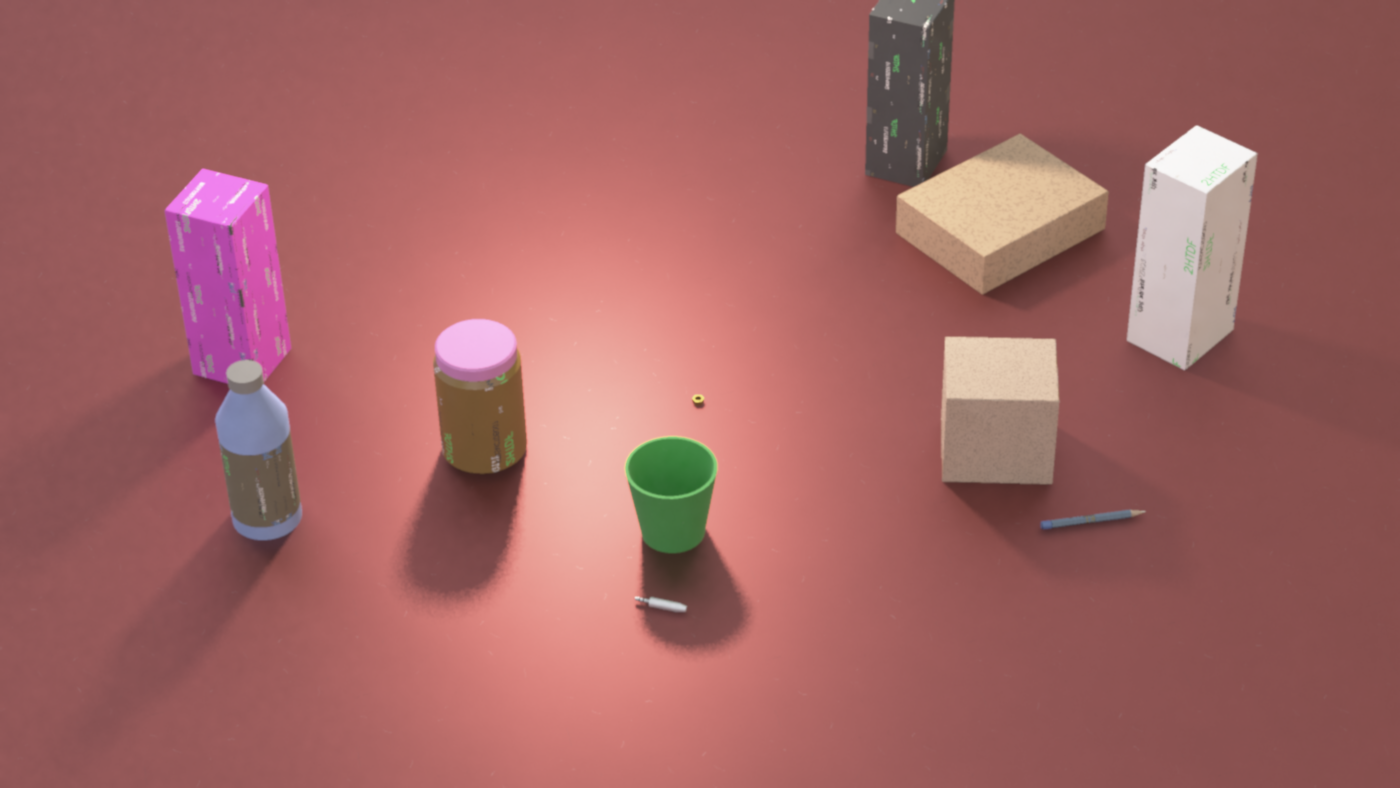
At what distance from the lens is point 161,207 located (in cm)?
287.6

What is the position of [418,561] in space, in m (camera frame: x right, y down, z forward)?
(-0.245, 0.146, 2.481)

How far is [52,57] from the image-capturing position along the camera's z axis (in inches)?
121.42

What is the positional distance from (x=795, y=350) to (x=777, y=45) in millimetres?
514

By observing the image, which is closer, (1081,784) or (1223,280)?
(1081,784)

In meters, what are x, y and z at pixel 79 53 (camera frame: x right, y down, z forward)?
(-0.674, -0.370, 3.089)

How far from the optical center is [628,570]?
2.47 meters

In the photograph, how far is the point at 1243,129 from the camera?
2947 mm

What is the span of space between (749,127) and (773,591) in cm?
68.5

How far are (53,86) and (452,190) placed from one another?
48.1 centimetres

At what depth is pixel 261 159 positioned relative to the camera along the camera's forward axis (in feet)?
9.63

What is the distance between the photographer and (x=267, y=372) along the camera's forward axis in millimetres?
2668

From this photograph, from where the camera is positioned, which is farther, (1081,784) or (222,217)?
(222,217)

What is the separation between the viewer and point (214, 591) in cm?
245.7

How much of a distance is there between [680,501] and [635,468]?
6.7 cm

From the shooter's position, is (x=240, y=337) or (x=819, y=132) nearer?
(x=240, y=337)

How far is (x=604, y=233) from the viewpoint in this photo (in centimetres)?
283.1
